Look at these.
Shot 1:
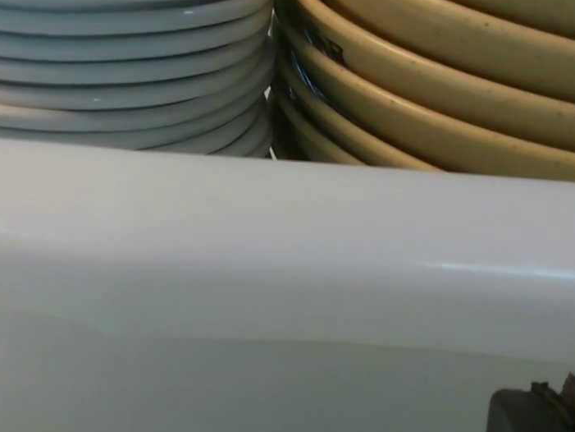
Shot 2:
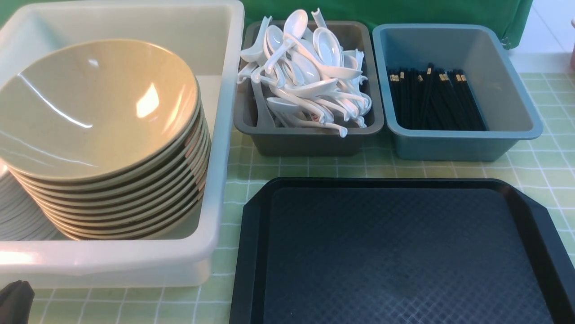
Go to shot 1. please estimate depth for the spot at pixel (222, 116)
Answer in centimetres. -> The depth is 23.3 cm.
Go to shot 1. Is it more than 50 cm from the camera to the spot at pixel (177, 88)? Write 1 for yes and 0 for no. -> 0
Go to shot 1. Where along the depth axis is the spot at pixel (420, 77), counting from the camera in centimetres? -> The camera is 21.0 cm from the spot at pixel (420, 77).
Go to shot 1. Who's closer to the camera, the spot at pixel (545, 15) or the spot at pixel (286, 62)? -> The spot at pixel (545, 15) is closer.
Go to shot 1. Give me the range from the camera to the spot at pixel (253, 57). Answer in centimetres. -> I'd estimate 23.5 cm.
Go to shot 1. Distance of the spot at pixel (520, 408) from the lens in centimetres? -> I'd estimate 10.4 cm.
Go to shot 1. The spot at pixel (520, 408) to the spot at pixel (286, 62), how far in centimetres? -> ~16.4 cm
